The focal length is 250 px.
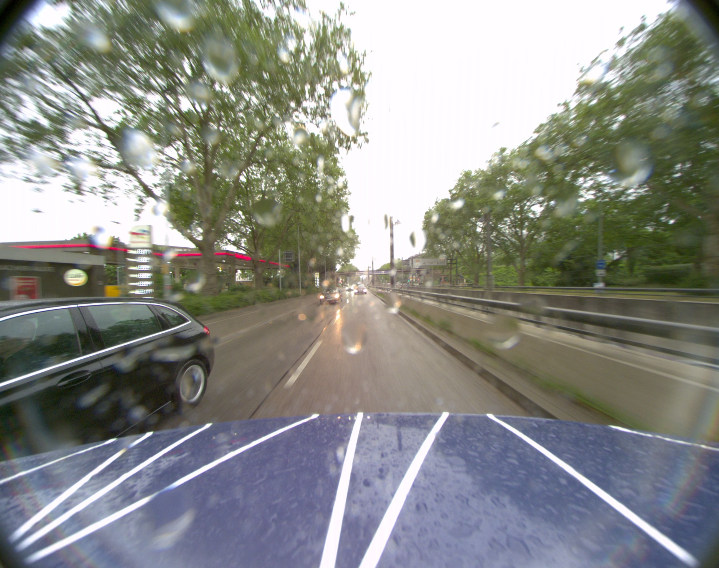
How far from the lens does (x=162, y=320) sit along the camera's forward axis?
322 centimetres

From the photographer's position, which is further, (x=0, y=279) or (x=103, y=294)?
(x=103, y=294)

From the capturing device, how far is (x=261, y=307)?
18.9 m

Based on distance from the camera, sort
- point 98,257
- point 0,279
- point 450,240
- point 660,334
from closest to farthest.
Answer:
point 660,334, point 0,279, point 98,257, point 450,240

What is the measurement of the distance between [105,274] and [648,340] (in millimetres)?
33806

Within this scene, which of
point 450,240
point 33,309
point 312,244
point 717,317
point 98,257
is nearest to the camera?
point 717,317

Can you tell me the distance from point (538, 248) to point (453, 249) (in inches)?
697

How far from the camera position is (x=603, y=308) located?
1057 cm

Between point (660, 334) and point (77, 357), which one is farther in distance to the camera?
point (660, 334)

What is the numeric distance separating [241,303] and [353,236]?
31.6 meters

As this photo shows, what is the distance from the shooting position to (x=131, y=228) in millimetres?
10997

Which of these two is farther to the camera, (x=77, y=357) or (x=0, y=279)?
(x=0, y=279)

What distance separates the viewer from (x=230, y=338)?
26.5 feet

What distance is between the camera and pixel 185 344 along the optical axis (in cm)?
341

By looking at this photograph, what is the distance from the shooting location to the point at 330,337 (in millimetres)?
8017

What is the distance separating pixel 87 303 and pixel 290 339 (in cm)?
2287

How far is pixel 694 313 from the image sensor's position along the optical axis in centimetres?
767

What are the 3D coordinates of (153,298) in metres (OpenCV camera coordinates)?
(-9.19, 0.51, 11.18)

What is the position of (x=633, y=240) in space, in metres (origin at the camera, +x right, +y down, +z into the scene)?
(32.66, -5.50, 30.23)

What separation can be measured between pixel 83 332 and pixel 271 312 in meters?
13.8

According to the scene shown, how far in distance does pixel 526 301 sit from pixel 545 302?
1.55 metres

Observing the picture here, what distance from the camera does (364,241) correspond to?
159ft

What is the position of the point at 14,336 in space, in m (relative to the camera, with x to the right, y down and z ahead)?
(-2.52, 0.36, 1.84)
